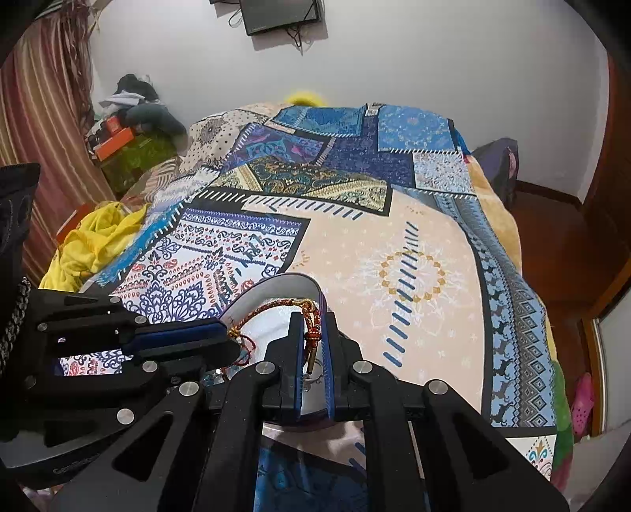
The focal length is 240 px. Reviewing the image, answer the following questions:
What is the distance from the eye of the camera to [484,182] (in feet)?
1.32

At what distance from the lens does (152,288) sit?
21.9 cm

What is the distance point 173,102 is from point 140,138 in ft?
1.16

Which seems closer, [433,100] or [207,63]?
[433,100]

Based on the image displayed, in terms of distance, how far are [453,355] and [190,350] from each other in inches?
5.96

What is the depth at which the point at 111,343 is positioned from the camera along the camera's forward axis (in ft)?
0.30

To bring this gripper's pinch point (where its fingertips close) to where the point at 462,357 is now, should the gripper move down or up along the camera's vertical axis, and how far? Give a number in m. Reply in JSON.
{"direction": "down", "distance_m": 0.025}

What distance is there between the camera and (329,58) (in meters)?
0.94

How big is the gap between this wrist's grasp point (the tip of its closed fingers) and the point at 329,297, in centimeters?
5.8

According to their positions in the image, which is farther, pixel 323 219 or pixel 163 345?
pixel 323 219

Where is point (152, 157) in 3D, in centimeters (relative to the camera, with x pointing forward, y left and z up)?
(132.4, 106.9, 71.5)

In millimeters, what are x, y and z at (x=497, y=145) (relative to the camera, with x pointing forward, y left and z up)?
(861, -979, 594)

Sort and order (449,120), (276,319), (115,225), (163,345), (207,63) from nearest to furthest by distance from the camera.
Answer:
(163,345) < (276,319) < (449,120) < (115,225) < (207,63)

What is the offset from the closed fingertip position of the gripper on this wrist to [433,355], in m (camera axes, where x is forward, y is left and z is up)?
(0.002, -0.079, -0.024)

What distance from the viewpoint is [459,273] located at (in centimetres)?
17.2

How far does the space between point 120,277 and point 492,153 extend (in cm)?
145.9

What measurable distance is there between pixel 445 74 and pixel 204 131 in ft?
3.90

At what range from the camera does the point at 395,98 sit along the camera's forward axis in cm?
102.7

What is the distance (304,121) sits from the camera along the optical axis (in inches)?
24.66

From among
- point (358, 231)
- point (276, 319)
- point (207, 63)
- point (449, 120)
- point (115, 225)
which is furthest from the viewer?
point (207, 63)

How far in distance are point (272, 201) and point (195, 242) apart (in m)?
0.10

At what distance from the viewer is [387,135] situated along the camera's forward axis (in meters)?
0.52

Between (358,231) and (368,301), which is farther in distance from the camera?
(358,231)

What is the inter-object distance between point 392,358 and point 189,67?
5.860ft

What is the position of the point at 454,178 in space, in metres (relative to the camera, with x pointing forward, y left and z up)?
(0.410, -0.298, 0.168)

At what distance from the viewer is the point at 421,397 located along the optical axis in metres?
0.06

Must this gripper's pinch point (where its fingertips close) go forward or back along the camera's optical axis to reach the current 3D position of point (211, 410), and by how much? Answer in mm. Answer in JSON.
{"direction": "back", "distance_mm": 68}
